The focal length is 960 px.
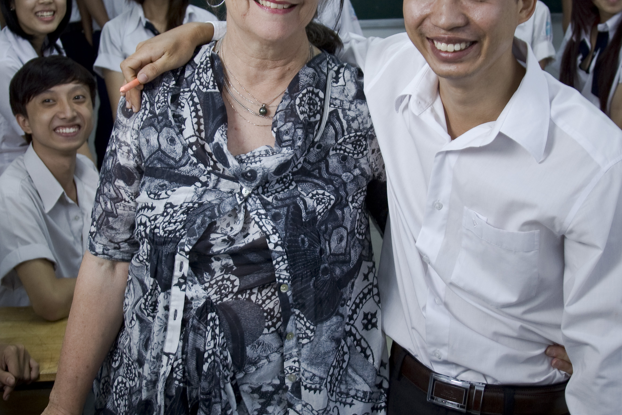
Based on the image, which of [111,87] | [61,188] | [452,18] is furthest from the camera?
[111,87]

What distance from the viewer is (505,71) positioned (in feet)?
4.64

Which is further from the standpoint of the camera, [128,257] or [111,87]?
[111,87]

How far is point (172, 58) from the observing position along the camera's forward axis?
4.90ft

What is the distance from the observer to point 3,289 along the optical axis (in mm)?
2603

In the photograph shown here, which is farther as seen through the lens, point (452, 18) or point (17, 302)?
point (17, 302)

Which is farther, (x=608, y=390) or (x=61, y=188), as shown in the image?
(x=61, y=188)

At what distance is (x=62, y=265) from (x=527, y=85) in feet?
5.36

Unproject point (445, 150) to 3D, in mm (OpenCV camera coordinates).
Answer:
(197, -84, 1402)

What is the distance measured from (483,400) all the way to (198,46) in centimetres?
72

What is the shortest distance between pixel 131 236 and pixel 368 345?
0.40 metres

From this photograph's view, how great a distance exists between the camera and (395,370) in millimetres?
1576

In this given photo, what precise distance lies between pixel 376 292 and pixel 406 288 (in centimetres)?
5

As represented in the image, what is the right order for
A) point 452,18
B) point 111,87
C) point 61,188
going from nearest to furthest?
point 452,18, point 61,188, point 111,87

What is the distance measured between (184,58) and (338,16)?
927mm

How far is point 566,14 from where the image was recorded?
4585mm

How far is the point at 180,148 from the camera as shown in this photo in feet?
4.70

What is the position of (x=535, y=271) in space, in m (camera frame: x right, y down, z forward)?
(0.32, 0.09, 1.37)

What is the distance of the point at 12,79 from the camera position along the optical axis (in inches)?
108

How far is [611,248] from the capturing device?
1298 mm

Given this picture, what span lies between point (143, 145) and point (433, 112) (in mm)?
443

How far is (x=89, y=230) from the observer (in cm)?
155

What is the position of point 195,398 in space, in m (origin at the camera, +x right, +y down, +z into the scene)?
(-0.17, 0.28, 1.43)
